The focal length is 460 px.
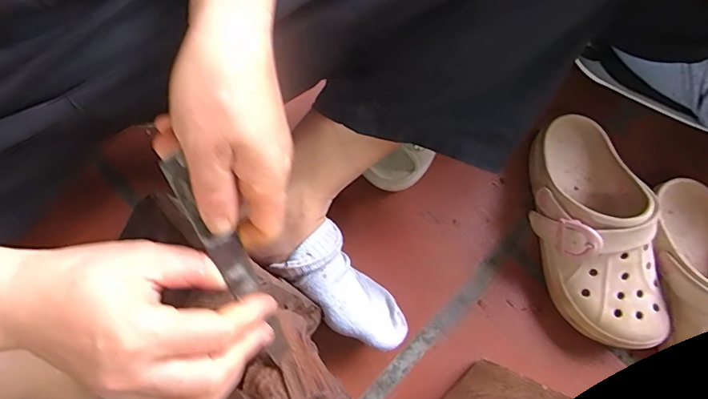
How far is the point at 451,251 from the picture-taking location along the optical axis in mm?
508

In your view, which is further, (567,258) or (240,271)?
(567,258)

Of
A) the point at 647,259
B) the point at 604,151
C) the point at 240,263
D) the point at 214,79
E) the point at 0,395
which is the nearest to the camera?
the point at 214,79

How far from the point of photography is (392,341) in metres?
0.427

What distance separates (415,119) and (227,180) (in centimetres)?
18.8

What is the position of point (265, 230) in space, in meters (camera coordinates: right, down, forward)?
(-0.051, 0.018, 0.262)

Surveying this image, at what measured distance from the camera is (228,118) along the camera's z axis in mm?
218

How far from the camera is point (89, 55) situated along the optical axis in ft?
0.845

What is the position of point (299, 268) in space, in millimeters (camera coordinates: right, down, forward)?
(-48, 60, 401)

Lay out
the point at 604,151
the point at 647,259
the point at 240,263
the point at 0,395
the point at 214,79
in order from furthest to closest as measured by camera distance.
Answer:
the point at 604,151 → the point at 647,259 → the point at 0,395 → the point at 240,263 → the point at 214,79

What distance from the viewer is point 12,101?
0.252 metres

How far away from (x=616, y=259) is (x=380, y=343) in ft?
0.805

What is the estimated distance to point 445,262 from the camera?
50.4 centimetres

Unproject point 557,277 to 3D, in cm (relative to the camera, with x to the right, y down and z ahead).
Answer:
(21.1, 8.1, 47.2)

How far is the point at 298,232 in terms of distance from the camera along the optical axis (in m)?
0.403

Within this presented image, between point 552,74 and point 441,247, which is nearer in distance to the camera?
point 552,74

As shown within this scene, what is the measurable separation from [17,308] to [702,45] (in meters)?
0.587

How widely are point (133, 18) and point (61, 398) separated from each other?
33.1 cm

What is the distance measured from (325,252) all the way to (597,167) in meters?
0.319

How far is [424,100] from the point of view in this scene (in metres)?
0.364

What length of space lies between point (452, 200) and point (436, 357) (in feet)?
0.560

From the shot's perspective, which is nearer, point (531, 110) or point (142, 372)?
point (142, 372)

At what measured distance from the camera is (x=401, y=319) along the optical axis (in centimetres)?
44.6
